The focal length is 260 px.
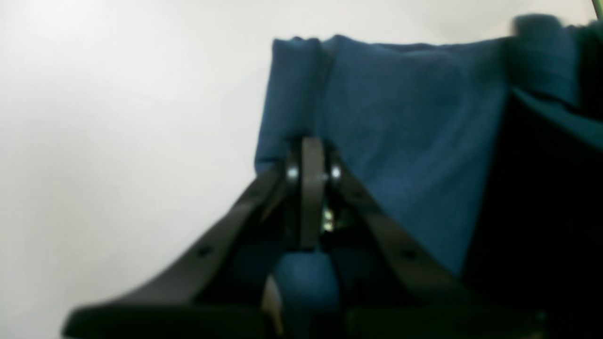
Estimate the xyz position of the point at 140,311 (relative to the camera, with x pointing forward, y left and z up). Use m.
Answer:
(0.041, 0.027, -0.023)

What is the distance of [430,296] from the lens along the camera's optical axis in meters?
0.05

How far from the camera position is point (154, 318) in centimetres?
4.1

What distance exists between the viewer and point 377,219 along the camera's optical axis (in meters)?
0.07

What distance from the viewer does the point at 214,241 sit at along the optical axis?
6.6cm

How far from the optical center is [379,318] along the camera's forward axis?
1.66 inches

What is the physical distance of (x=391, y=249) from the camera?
0.06 m

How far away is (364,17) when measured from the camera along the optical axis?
172mm

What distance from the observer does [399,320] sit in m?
0.04

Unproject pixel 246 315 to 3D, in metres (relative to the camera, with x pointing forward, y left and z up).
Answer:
(0.042, 0.010, -0.024)

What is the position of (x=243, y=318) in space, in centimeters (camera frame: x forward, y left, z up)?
(4.2, 1.0, -2.4)

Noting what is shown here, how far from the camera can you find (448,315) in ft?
0.14
